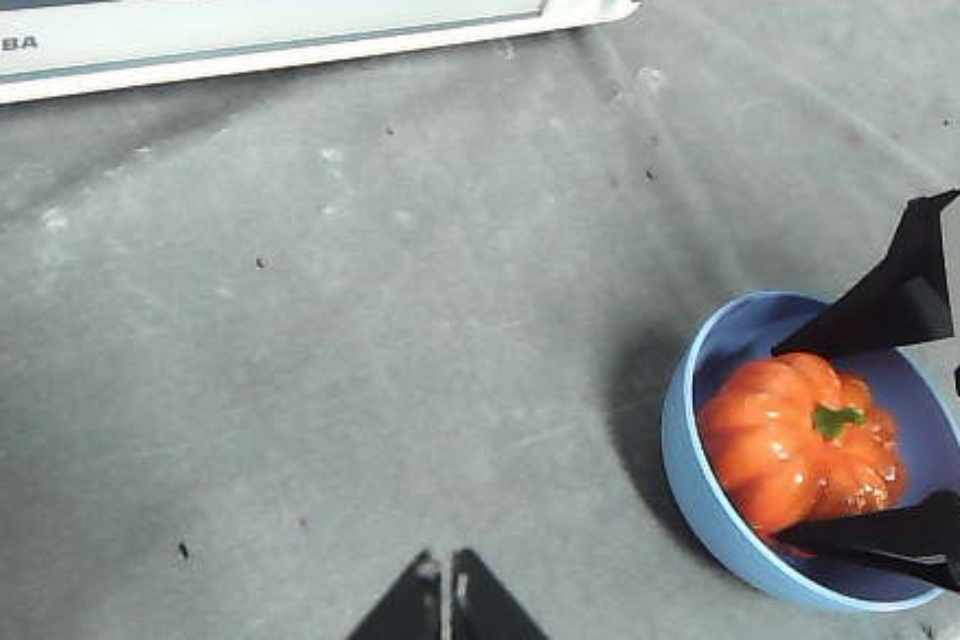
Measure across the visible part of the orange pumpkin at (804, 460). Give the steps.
Real size ≈ 6.6 cm
Edge pixels: (781, 356), (818, 519)
Size in pixels = sqrt((818 - 781)^2 + (519 - 356)^2) = 167 px
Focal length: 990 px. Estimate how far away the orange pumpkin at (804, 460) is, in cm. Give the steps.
Depth = focal length * real size / size in pixels = 990 * 6.6 / 167 = 39.1 cm
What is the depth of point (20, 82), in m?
0.368
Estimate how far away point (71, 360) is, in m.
0.360
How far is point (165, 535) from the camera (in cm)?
34.3
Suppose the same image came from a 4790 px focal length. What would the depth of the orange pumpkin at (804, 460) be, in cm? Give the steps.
Depth = focal length * real size / size in pixels = 4790 * 6.6 / 167 = 189.3 cm
